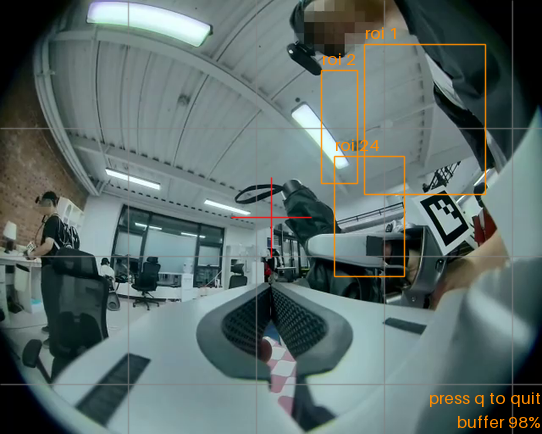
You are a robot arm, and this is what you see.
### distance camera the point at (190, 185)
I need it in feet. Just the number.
8.9

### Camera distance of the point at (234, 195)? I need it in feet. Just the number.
9.6

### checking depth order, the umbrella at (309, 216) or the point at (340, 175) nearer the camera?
umbrella at (309, 216)

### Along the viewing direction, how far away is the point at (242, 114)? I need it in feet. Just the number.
4.5

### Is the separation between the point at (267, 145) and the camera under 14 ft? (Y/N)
Y

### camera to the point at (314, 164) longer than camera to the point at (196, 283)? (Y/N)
N

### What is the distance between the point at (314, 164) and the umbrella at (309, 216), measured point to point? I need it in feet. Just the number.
8.0

